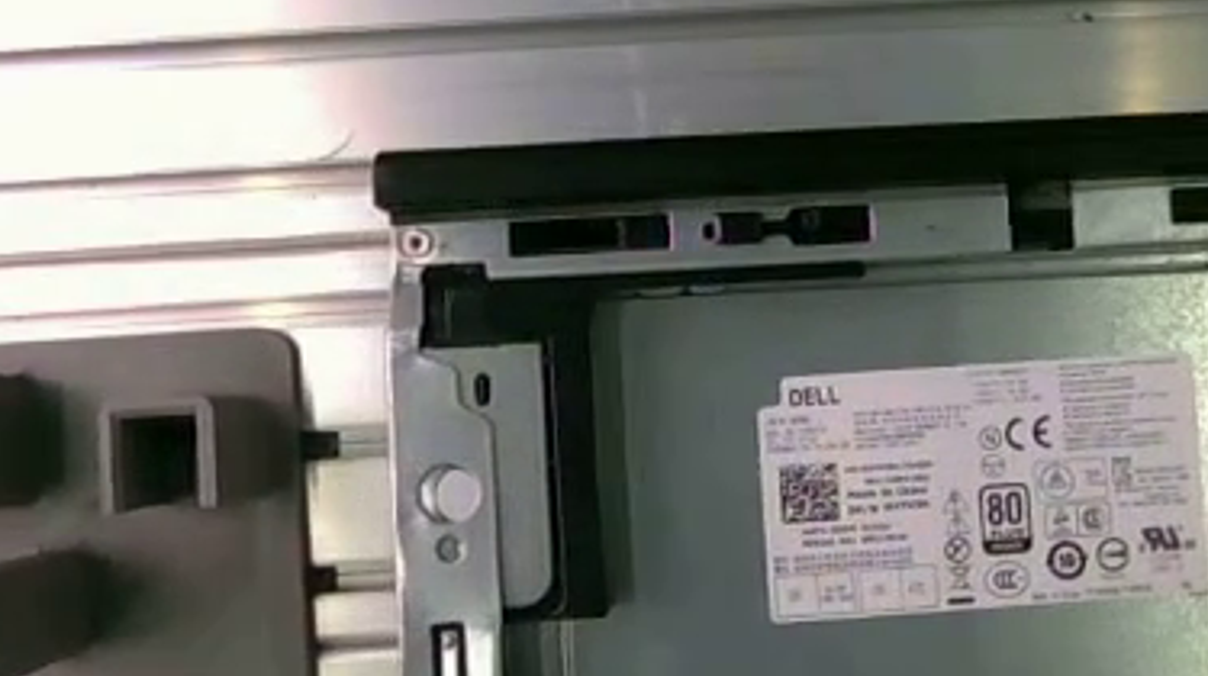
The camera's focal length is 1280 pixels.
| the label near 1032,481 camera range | 22.3 centimeters |
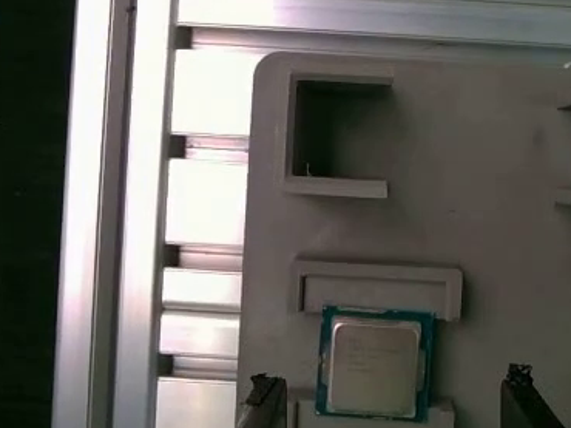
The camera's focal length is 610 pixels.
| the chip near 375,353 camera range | 20.1 centimeters |
